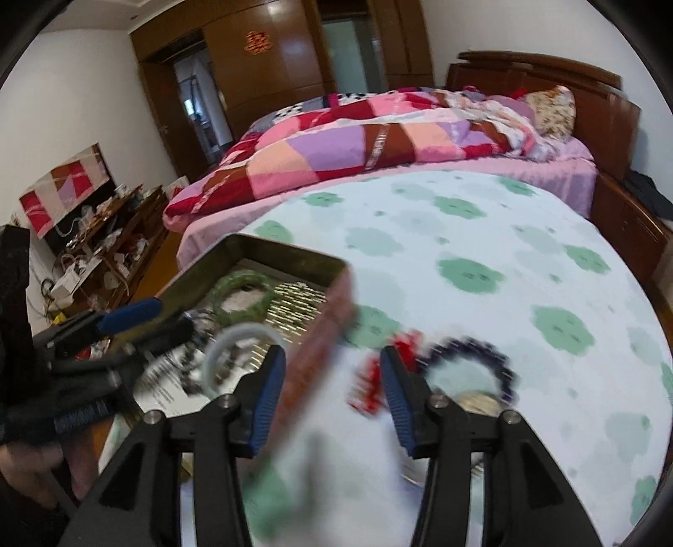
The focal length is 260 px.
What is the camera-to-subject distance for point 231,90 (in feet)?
7.396

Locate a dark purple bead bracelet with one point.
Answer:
[471, 362]

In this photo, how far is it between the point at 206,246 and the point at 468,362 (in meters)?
0.851

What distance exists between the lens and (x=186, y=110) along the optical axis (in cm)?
278.2

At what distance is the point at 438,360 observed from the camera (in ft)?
0.556

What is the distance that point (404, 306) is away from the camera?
0.214 m

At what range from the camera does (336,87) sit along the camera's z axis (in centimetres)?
220.4

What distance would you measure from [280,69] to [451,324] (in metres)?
3.300

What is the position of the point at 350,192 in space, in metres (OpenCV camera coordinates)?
(0.032, -0.140, 0.362)

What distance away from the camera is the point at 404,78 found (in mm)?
2264

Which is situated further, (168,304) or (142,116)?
(142,116)

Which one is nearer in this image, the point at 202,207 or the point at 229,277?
the point at 229,277

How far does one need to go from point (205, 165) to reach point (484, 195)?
4.157 meters

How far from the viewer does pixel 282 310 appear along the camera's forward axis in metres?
0.223

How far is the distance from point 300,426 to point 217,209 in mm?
811

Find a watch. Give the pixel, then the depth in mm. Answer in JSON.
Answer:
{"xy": [480, 402], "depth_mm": 129}

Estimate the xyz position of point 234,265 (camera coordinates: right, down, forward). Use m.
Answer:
(-0.108, -0.025, 0.280)

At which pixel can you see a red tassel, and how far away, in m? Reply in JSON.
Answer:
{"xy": [370, 379], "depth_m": 0.168}

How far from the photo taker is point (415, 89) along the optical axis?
158.7 cm

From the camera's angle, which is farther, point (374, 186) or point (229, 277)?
point (374, 186)
